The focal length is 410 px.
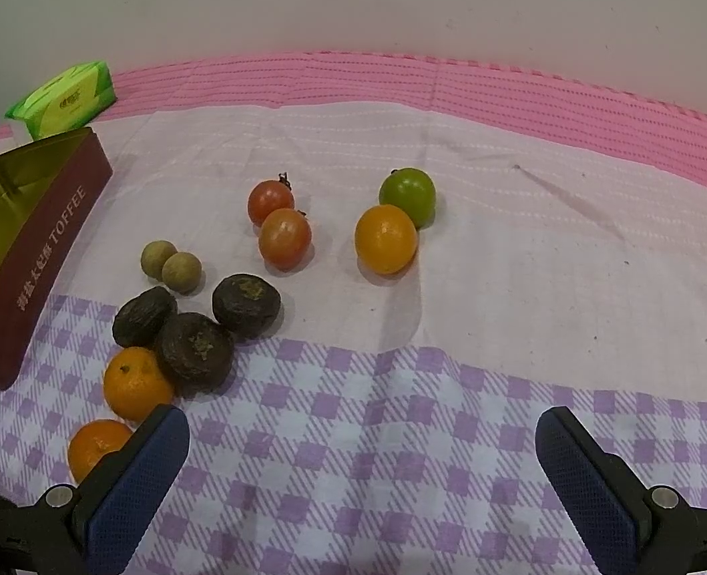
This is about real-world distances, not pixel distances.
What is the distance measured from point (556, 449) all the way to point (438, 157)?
25.4cm

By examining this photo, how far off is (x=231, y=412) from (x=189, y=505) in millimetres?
52

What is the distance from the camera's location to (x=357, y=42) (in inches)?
17.36

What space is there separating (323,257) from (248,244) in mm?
52

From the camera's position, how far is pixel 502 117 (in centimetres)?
35.1

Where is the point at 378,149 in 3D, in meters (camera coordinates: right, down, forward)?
(0.020, -0.110, 0.315)

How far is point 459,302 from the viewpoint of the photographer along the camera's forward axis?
0.224 metres

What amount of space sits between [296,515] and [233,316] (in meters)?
0.101

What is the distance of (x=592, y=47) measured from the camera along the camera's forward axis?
1.206ft

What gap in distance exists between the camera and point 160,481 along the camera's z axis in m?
0.086

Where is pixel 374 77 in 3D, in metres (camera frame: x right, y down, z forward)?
(0.022, -0.227, 0.406)

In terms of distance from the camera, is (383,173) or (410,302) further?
(383,173)

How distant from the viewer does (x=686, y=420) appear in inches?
6.56

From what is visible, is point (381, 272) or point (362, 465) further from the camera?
point (381, 272)

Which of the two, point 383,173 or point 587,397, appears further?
point 383,173

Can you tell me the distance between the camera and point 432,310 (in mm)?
212

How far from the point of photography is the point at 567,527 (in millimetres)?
147

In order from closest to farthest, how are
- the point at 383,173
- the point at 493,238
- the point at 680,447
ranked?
the point at 680,447 < the point at 493,238 < the point at 383,173

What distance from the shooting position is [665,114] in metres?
0.358

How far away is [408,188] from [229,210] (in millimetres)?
129

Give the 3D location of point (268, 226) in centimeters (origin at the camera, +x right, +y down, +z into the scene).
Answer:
(-4.9, -3.5, 23.2)

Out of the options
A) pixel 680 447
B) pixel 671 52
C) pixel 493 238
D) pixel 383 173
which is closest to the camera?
pixel 680 447

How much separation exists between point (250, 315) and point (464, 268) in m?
0.124
